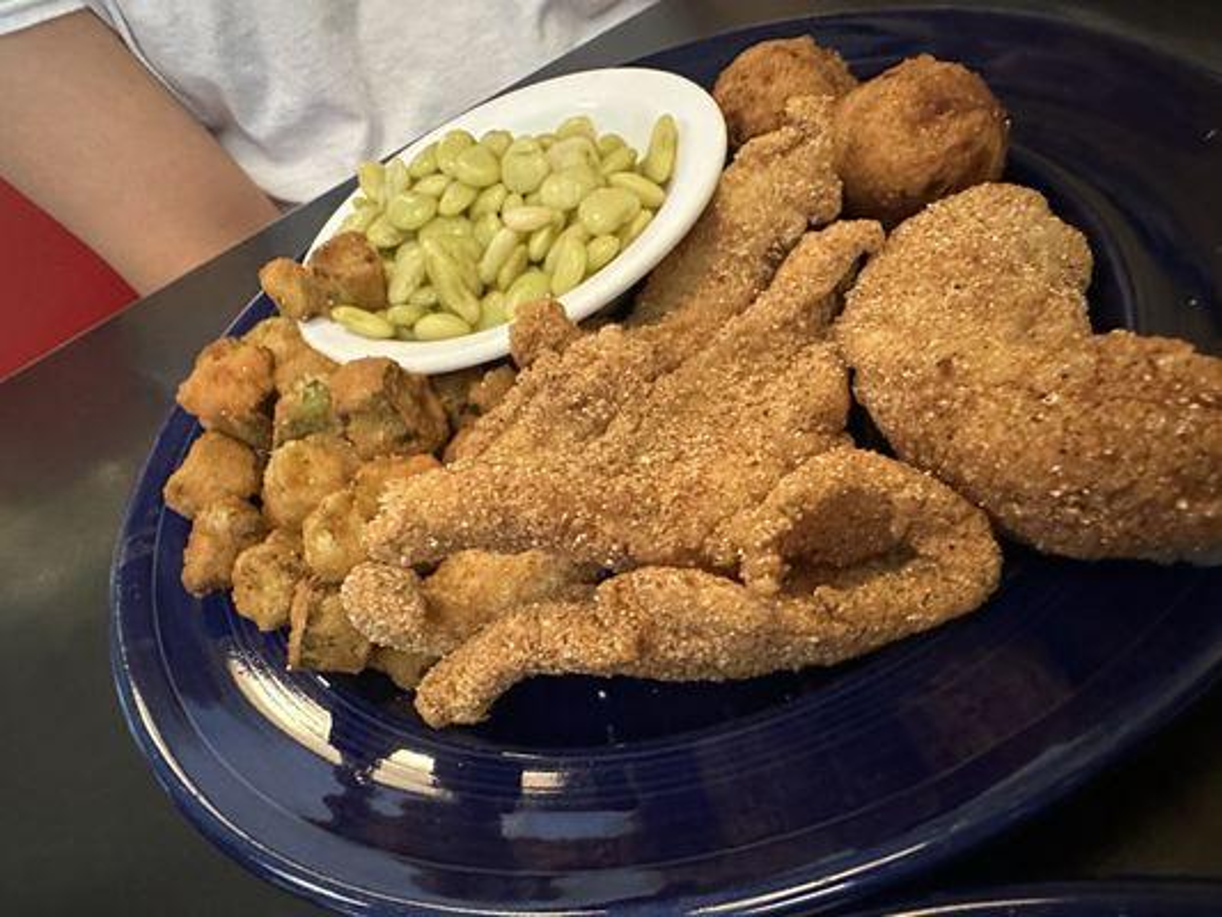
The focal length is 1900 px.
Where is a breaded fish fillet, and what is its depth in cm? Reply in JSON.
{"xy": [746, 624], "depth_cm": 41.8}
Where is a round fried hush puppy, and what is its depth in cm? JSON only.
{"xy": [915, 138], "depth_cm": 48.4}
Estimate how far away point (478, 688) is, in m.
0.441
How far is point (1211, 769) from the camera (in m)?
0.400
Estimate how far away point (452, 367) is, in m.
0.503
